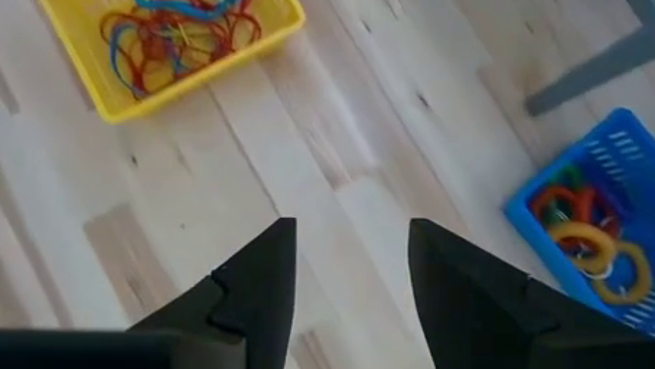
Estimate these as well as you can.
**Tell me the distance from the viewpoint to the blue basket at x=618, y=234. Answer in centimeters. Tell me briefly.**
The depth of the blue basket at x=618, y=234 is 38.2cm.

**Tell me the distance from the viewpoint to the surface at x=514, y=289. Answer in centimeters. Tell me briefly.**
The depth of the surface at x=514, y=289 is 7.2cm.

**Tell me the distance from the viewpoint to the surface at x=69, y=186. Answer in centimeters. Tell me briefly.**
The depth of the surface at x=69, y=186 is 34.6cm.

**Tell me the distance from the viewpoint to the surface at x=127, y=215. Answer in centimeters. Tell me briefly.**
The depth of the surface at x=127, y=215 is 34.9cm.

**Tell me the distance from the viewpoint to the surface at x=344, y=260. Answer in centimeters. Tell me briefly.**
The depth of the surface at x=344, y=260 is 36.6cm.

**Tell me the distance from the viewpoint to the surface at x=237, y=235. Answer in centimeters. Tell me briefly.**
The depth of the surface at x=237, y=235 is 35.8cm.

